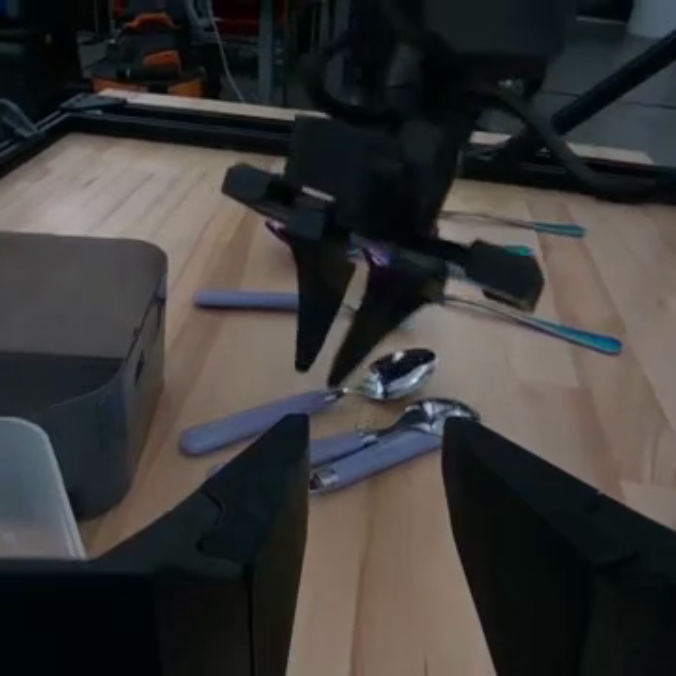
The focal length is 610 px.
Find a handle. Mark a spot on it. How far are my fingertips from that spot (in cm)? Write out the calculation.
Where the fingertips would meet: pixel (385, 450), depth ≈ 11.0 cm
Handle: pixel (205, 438), depth ≈ 33.5 cm
Ahead = object depth - fingertip depth = 33.5 - 11.0 = 22.5 cm
Right of the fingertips ≈ -7.8 cm
Down from the fingertips ≈ 3.3 cm
Straight-line distance = sqrt(ahead^2 + right^2 + down^2) = sqrt(22.5^2 + (-7.8)^2 + 3.3^2) = 24.0 cm
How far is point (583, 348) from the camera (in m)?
0.441
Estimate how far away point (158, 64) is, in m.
2.486
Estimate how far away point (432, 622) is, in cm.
26.3
